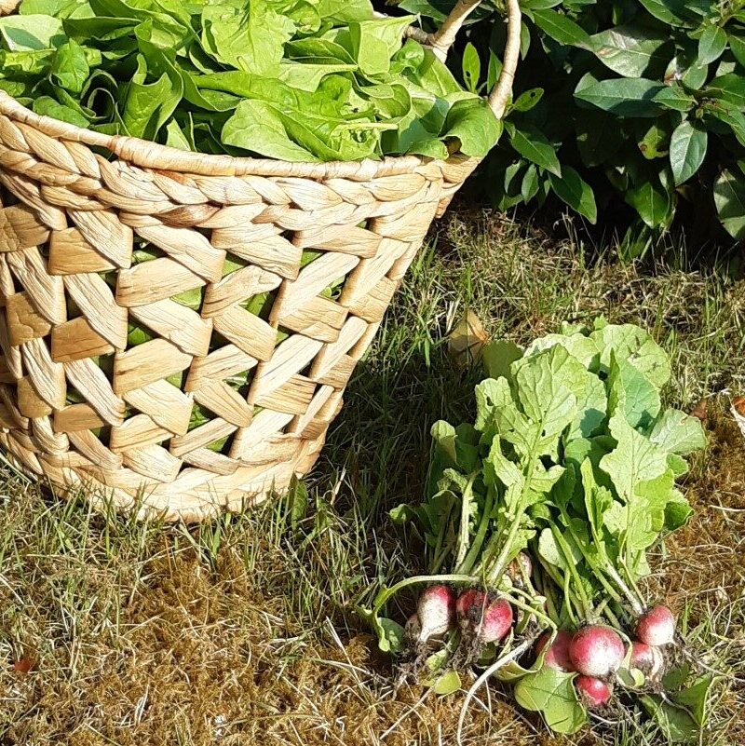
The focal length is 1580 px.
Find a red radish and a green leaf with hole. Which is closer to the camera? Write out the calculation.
Red radish: pixel (596, 650), depth ≈ 82.9 cm
Green leaf with hole: pixel (633, 50), depth ≈ 107.3 cm
Compare the depths: 82.9 < 107.3
Closer: red radish
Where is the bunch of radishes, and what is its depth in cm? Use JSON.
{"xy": [610, 654], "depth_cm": 83.0}
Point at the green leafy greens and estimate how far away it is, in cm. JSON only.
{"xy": [556, 497], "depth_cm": 88.2}
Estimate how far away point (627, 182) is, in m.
1.144
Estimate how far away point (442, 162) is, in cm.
84.1
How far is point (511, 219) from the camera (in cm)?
122.1
